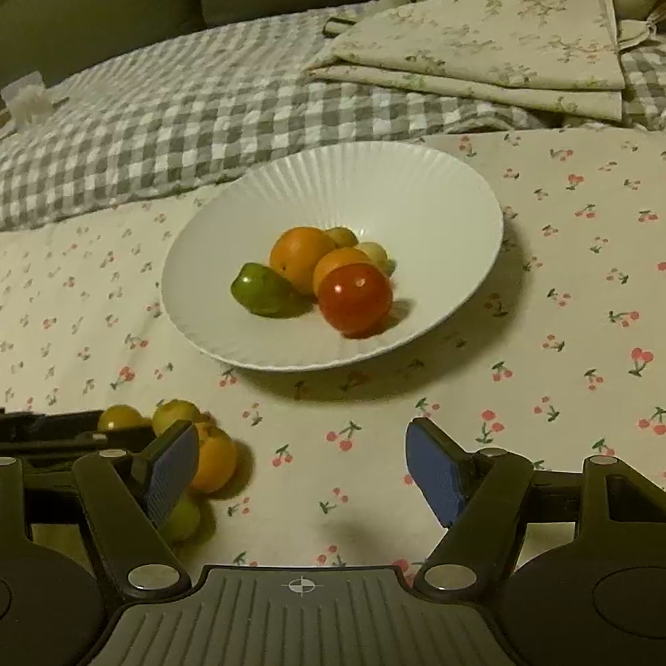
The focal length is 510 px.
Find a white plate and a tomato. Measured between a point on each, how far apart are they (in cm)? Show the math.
White plate: pixel (417, 201), depth ≈ 33.1 cm
Tomato: pixel (357, 293), depth ≈ 24.2 cm
Difference across the image ≈ 8.3 cm
Depth difference = 33.1 - 24.2 = 8.9 cm
Distance = √(difference across the image² + depth difference²) = √(8.3² + 8.9²) = 12.2 cm
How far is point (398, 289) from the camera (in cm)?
29.7
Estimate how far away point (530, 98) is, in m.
0.373
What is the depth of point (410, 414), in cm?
24.4
